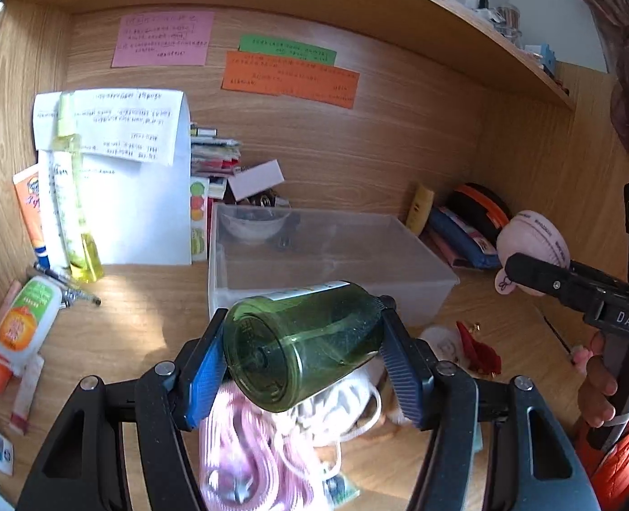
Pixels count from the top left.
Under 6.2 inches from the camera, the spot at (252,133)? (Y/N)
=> N
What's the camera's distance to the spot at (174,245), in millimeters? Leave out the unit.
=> 311
